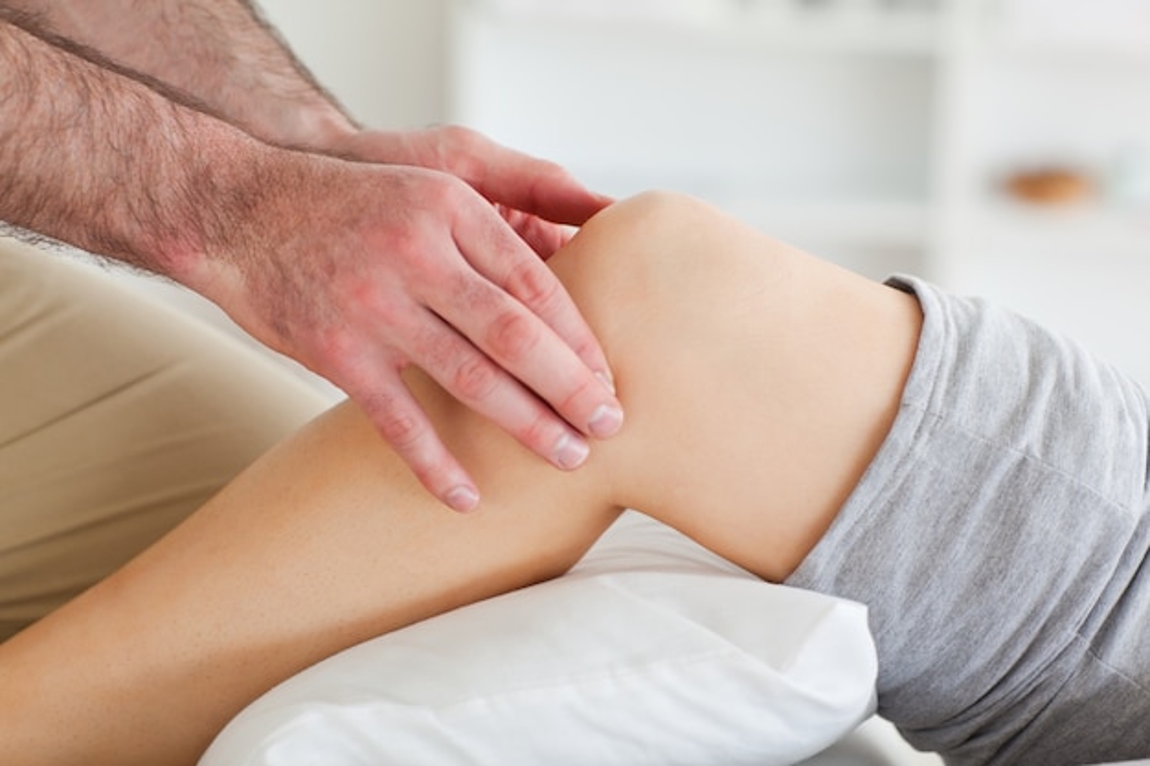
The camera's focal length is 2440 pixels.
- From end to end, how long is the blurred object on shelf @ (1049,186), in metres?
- 0.150 metres
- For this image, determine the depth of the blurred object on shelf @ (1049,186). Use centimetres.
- 433.1 centimetres
